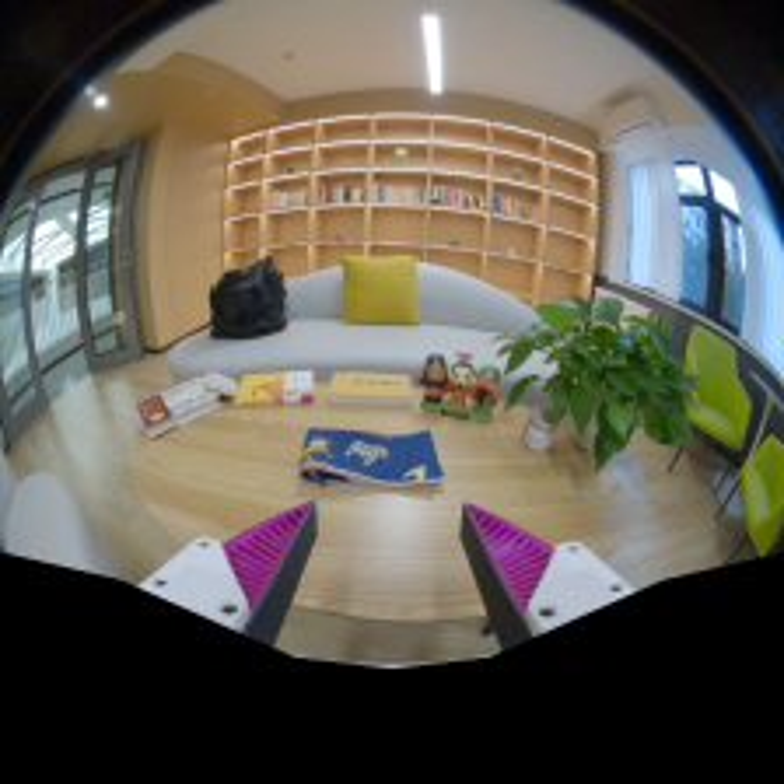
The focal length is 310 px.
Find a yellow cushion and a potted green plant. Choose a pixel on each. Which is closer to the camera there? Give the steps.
Yellow cushion: at (376, 288), depth ≈ 150.8 cm
Potted green plant: at (617, 372), depth ≈ 41.3 cm
Compare the depths: 41.3 < 150.8
Closer to the camera: potted green plant
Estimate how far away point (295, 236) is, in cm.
281.6
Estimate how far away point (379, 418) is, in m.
0.686
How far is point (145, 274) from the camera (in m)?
1.758
